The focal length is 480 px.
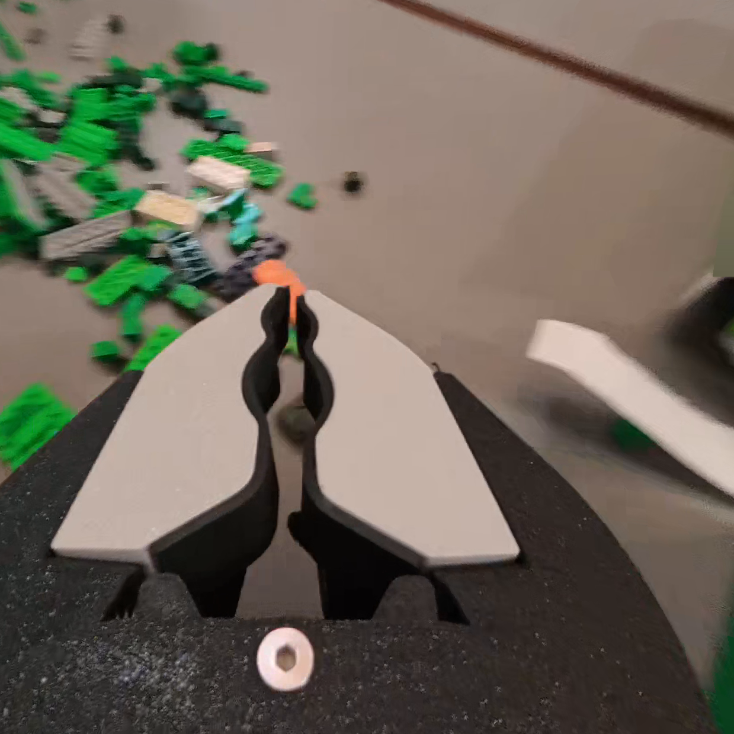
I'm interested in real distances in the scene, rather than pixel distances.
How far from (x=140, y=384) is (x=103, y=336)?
16.0 centimetres

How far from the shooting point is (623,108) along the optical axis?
1.080 ft

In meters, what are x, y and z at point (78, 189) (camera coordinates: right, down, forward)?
(-0.161, -0.099, 0.235)

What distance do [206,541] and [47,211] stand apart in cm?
26.0

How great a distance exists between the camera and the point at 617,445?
22.4 cm

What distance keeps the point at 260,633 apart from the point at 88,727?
0.018 meters

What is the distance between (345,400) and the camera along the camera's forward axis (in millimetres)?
89

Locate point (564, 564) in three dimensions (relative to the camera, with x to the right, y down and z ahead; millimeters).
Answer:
(25, 25, 70)

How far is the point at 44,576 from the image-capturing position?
5.7 cm

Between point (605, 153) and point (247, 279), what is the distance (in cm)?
23.3

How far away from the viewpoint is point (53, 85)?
296 millimetres

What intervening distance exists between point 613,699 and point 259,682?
1.46 inches

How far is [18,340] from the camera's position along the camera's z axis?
211 mm

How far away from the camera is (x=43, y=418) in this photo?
0.192 meters

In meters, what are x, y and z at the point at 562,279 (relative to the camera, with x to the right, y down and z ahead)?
(0.096, -0.047, 0.262)

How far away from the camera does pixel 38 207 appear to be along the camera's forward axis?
0.774 ft

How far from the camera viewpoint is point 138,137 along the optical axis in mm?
279
